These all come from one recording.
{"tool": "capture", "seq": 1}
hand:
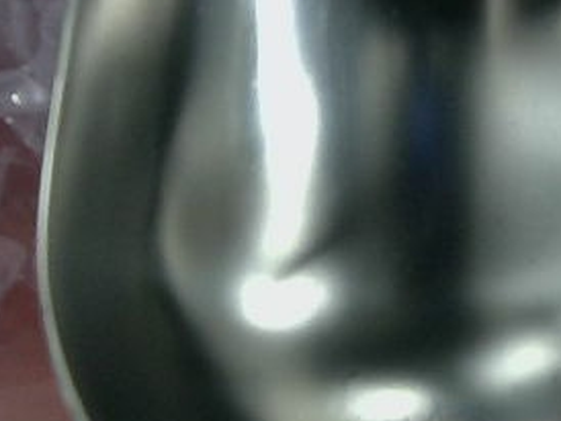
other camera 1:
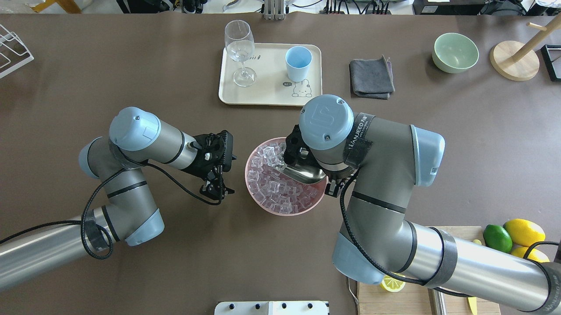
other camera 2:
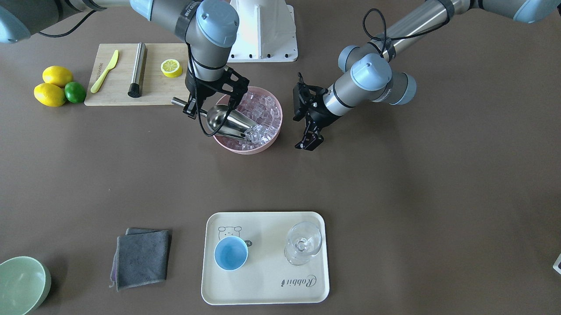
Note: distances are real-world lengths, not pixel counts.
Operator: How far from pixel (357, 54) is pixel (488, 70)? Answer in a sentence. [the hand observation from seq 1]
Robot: That's roughly 0.02 meters.
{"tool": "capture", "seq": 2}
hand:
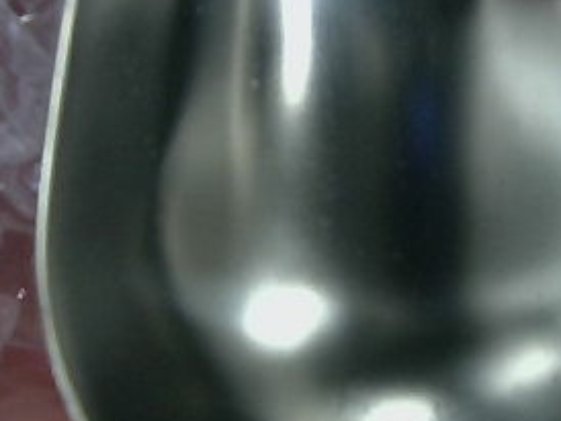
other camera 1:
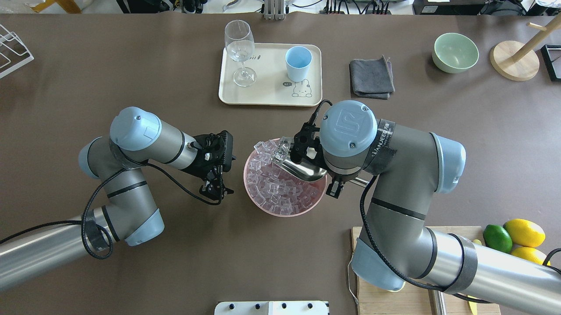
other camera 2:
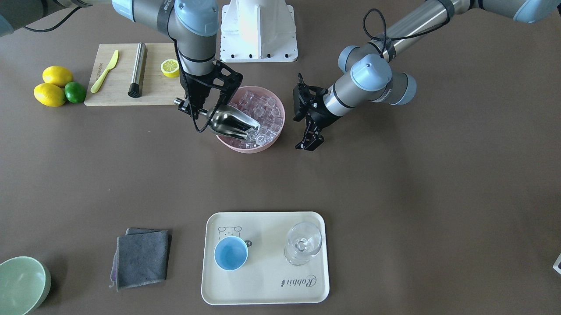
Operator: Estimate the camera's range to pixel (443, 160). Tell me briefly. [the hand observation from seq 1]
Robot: 0.13 meters or so.
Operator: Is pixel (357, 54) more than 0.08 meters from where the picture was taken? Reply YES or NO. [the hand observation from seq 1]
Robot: YES
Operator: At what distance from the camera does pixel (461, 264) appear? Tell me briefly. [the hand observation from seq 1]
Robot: Roughly 0.13 meters.
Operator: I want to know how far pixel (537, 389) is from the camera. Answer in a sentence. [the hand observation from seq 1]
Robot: I'd estimate 0.13 meters.
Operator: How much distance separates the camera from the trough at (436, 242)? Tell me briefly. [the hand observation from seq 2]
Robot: Looks like 0.13 meters.
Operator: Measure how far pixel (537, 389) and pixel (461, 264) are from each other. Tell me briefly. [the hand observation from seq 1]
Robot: Best guess: 0.02 meters.
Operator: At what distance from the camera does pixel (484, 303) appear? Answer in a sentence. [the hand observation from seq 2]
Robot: The depth is 0.13 meters.
